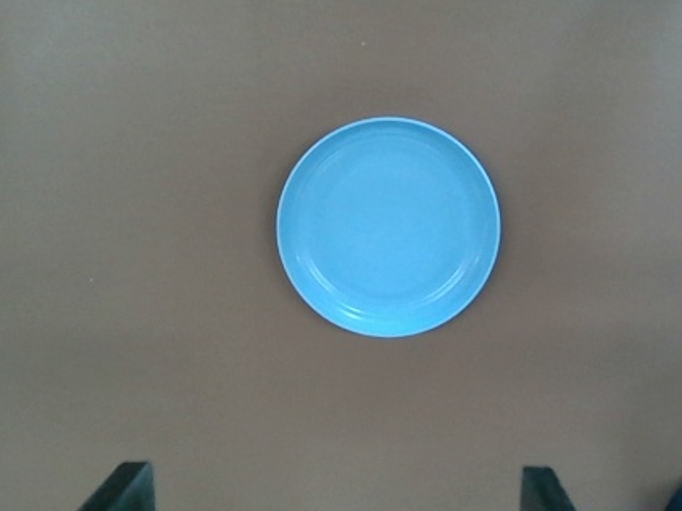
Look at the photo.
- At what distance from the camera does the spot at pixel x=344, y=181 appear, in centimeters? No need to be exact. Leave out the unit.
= 56
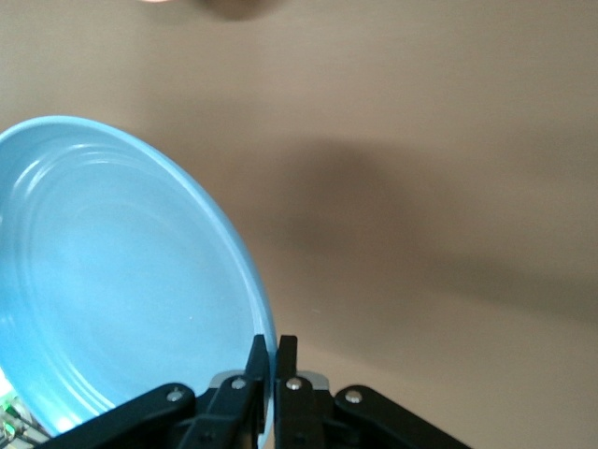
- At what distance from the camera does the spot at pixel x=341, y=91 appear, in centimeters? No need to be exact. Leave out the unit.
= 26
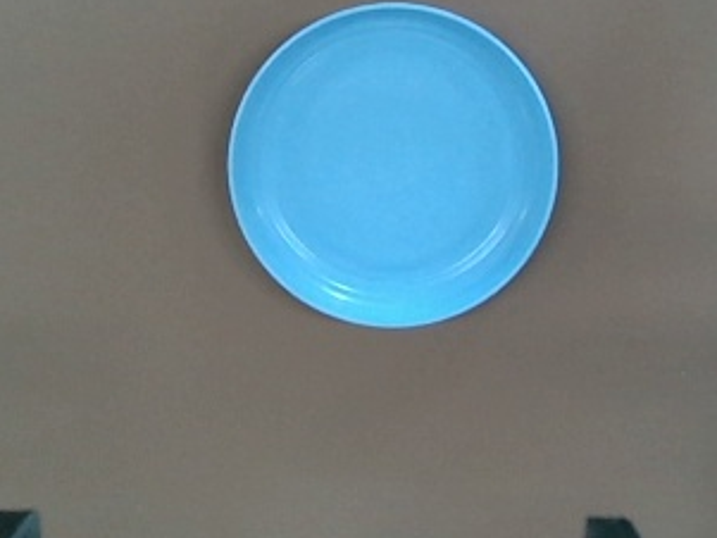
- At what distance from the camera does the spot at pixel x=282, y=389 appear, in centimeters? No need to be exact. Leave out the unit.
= 62
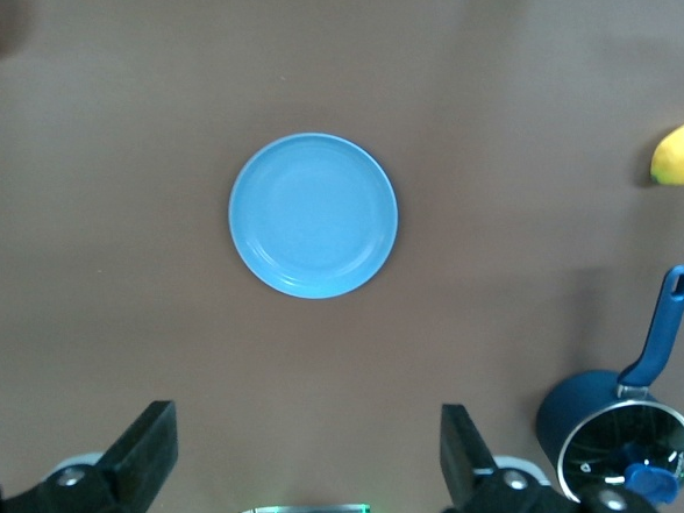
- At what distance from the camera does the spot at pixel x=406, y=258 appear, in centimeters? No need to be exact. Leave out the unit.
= 57
